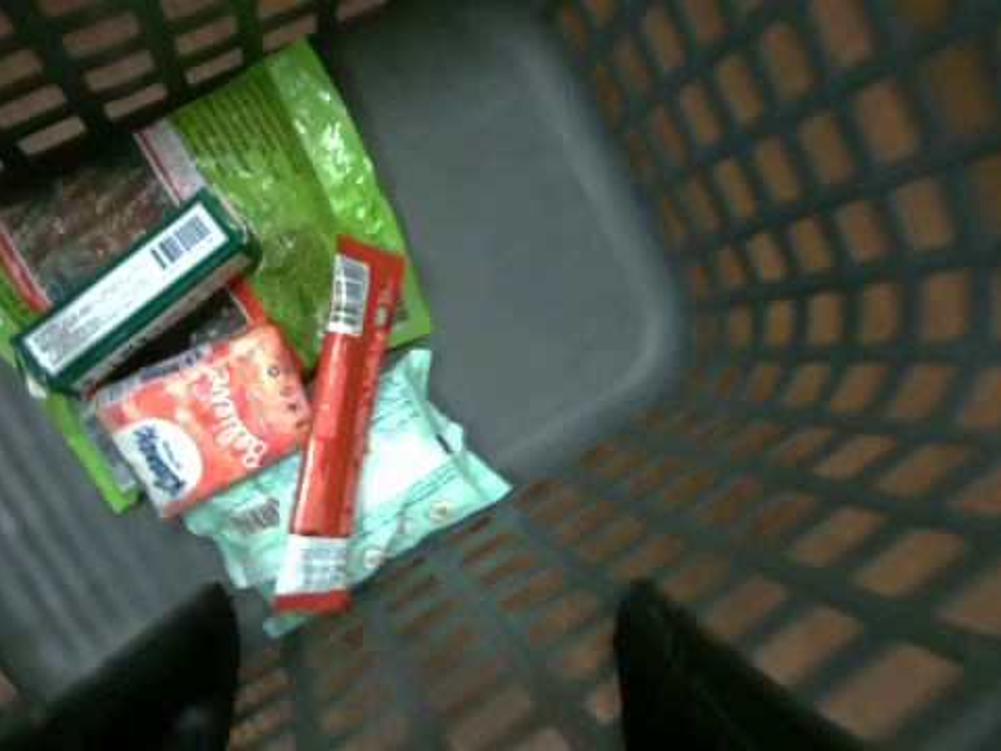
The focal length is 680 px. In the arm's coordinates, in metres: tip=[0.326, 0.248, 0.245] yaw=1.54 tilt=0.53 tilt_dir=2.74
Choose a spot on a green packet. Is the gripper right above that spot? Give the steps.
Green packet: at (305, 157)
Where the gripper would land: (336, 474)
Error right in the picture ~ -0.013 m
Error up in the picture ~ 0.137 m
Picture right, in the arm's axes = (cos(yaw), sin(yaw)) = (cos(1.54), sin(1.54)) = (0.031, 1.000)
Picture up, in the arm's axes = (-sin(yaw), cos(yaw)) = (-1.000, 0.031)
Move = error right * picture right + error up * picture up = -0.013 * (0.031, 1.000) + 0.137 * (-1.000, 0.031) = (-0.137, -0.009) m
Target = tip + move = (0.326, 0.248) + (-0.137, -0.009) = (0.189, 0.239) m
Length of the move = sqrt((-0.137)**2 + (-0.009)**2) = 0.137 m
Lined up (within 0.02 m)? 0.137 >= 0.02, so no
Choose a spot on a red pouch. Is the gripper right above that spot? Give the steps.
Red pouch: at (211, 418)
Where the gripper would land: (336, 474)
Error right in the picture ~ -0.048 m
Error up in the picture ~ 0.024 m
Picture right, in the arm's axes = (cos(yaw), sin(yaw)) = (cos(1.54), sin(1.54)) = (0.031, 1.000)
Picture up, in the arm's axes = (-sin(yaw), cos(yaw)) = (-1.000, 0.031)
Move = error right * picture right + error up * picture up = -0.048 * (0.031, 1.000) + 0.024 * (-1.000, 0.031) = (-0.025, -0.047) m
Target = tip + move = (0.326, 0.248) + (-0.025, -0.047) = (0.301, 0.201) m
Length of the move = sqrt((-0.025)**2 + (-0.047)**2) = 0.053 m
Lined up (within 0.02 m)? 0.053 >= 0.02, so no
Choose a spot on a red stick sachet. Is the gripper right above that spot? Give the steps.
Red stick sachet: at (330, 428)
Where the gripper would land: (336, 474)
Error right in the picture ~ -0.003 m
Error up in the picture ~ 0.019 m
Picture right, in the arm's axes = (cos(yaw), sin(yaw)) = (cos(1.54), sin(1.54)) = (0.031, 1.000)
Picture up, in the arm's axes = (-sin(yaw), cos(yaw)) = (-1.000, 0.031)
Move = error right * picture right + error up * picture up = -0.003 * (0.031, 1.000) + 0.019 * (-1.000, 0.031) = (-0.019, -0.002) m
Target = tip + move = (0.326, 0.248) + (-0.019, -0.002) = (0.307, 0.246) m
Length of the move = sqrt((-0.019)**2 + (-0.002)**2) = 0.019 m
Lined up (within 0.02 m)? 0.019 < 0.02, so yes
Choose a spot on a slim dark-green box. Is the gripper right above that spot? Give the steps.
Slim dark-green box: at (136, 293)
Where the gripper would land: (336, 474)
Error right in the picture ~ -0.075 m
Error up in the picture ~ 0.070 m
Picture right, in the arm's axes = (cos(yaw), sin(yaw)) = (cos(1.54), sin(1.54)) = (0.031, 1.000)
Picture up, in the arm's axes = (-sin(yaw), cos(yaw)) = (-1.000, 0.031)
Move = error right * picture right + error up * picture up = -0.075 * (0.031, 1.000) + 0.070 * (-1.000, 0.031) = (-0.072, -0.073) m
Target = tip + move = (0.326, 0.248) + (-0.072, -0.073) = (0.254, 0.175) m
Length of the move = sqrt((-0.072)**2 + (-0.073)**2) = 0.103 m
Lined up (within 0.02 m)? 0.103 >= 0.02, so no
